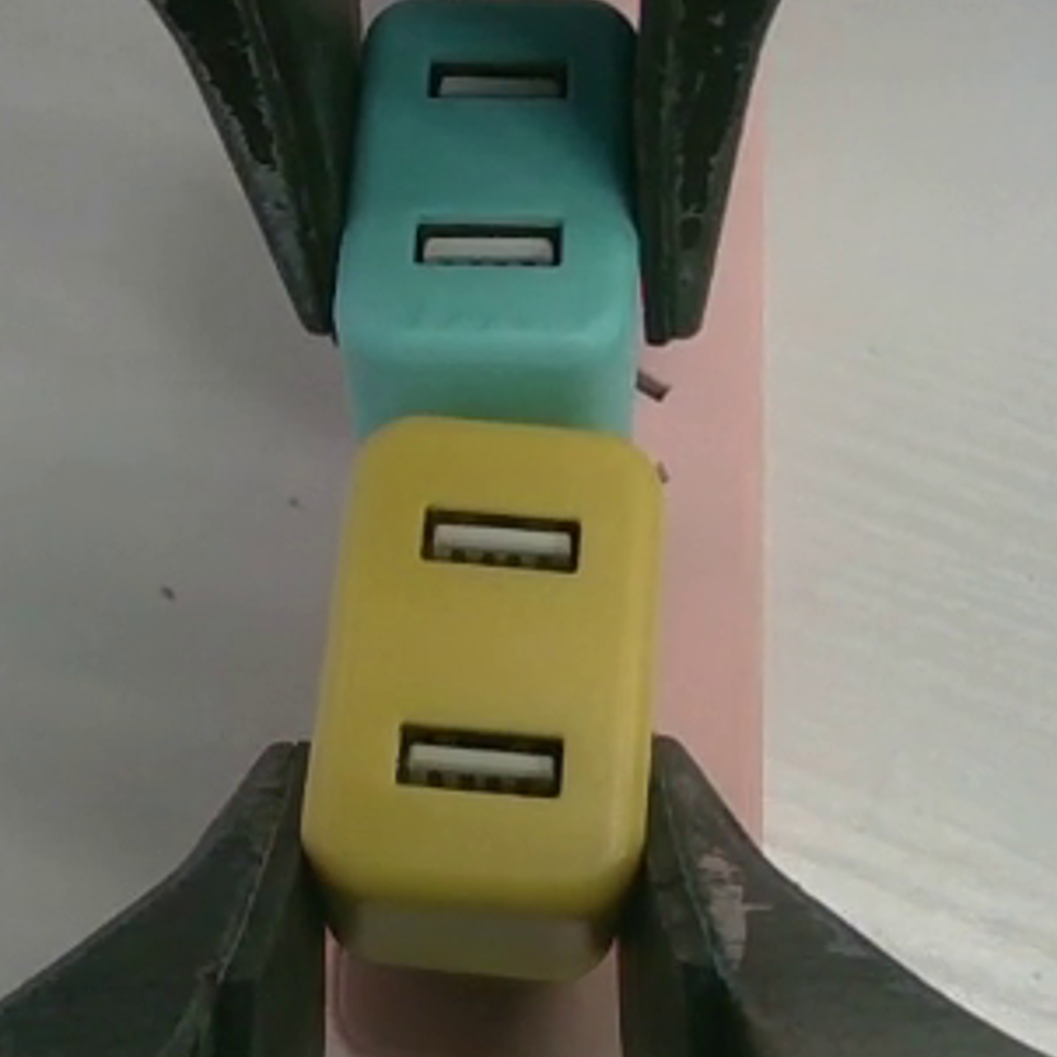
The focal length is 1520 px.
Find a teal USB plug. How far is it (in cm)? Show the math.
Location: (495, 264)
Edges: (351, 218), (635, 218)
Span in pixels = 635 − 351 = 284 px
True span ≈ 2.4 cm
Distance = focal length × true span ÷ span in pixels = 1520 × 2.4 ÷ 284 = 12.8 cm
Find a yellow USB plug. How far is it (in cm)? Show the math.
Location: (484, 708)
Edges: (459, 972), (508, 425)
Span in pixels = √((508 − 459)² + (972 − 425)²) = 549 px
True span ≈ 4.3 cm
Distance = focal length × true span ÷ span in pixels = 1520 × 4.3 ÷ 549 = 11.9 cm
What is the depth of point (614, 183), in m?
0.13
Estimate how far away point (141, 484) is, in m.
0.20
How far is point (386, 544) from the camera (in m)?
0.12
